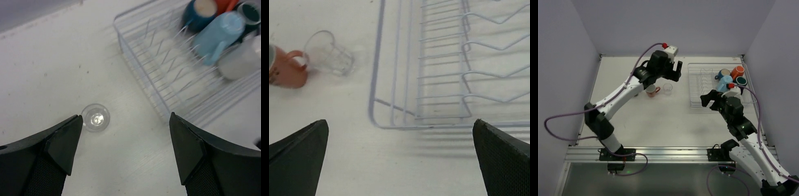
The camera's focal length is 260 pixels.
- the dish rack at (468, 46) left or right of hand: right
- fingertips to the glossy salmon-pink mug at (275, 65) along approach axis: 215 mm
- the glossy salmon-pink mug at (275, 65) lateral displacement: left: 205 mm
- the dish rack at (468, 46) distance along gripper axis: 203 mm
